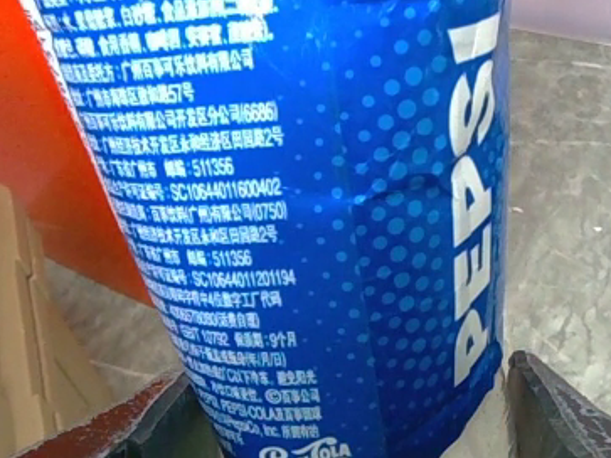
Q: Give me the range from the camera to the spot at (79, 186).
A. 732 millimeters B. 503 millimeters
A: B
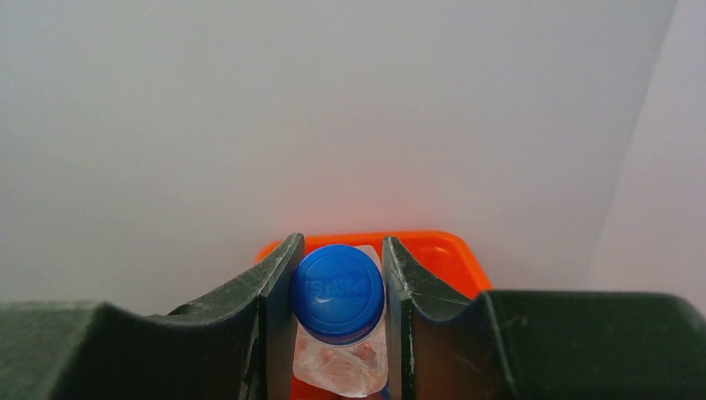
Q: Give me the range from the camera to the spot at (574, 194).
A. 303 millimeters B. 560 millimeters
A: B
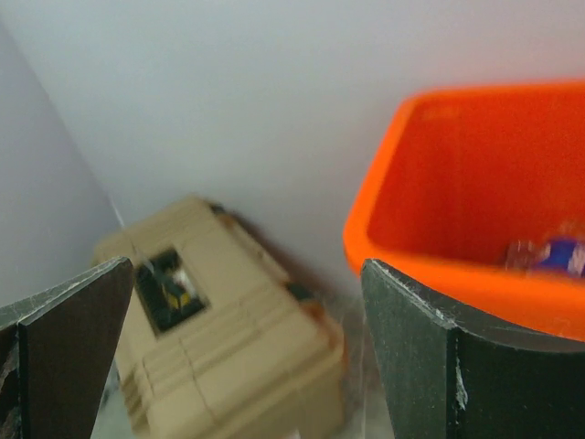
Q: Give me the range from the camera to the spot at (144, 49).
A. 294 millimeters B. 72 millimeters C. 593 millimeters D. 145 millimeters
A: C
